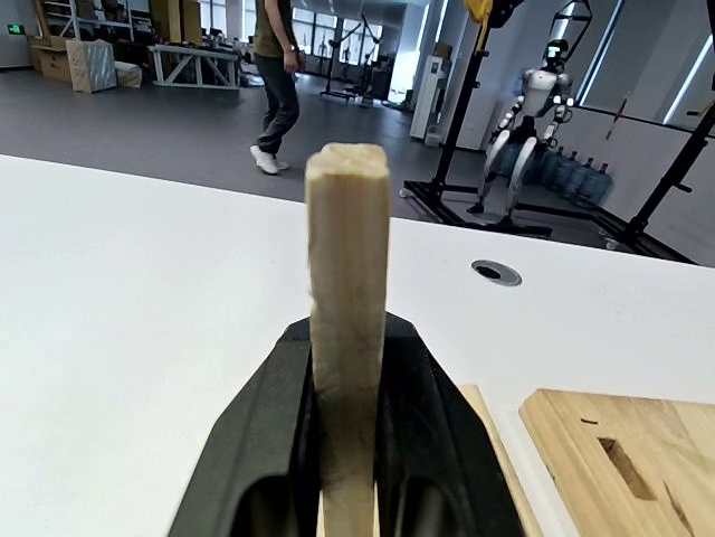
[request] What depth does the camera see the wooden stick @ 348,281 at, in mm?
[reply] Close to 59 millimetres.
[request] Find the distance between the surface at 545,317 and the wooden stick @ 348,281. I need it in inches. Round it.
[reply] My estimate is 13 inches.
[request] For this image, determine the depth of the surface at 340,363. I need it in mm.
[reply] About 61 millimetres.
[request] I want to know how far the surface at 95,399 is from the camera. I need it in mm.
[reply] Estimated at 184 millimetres.
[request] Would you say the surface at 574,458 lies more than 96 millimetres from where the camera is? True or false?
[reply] True
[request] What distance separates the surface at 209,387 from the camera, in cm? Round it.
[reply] Its depth is about 20 centimetres.
